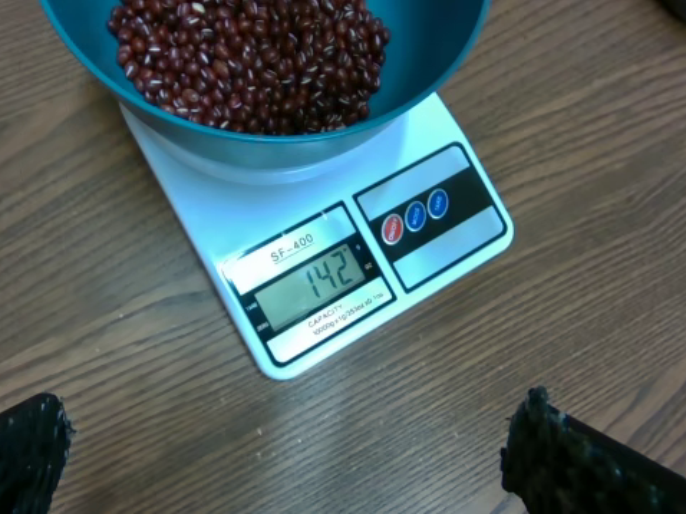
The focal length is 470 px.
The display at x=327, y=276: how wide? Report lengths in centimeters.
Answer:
2.1 centimeters
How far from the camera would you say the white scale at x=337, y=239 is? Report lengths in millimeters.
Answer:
228 millimeters
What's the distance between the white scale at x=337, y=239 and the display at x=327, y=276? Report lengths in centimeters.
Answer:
1.9 centimeters
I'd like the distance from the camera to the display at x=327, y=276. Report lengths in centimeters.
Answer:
22.5 centimeters
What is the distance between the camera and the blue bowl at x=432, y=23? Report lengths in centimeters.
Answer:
20.4 centimeters
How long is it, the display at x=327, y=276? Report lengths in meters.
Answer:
0.051 meters
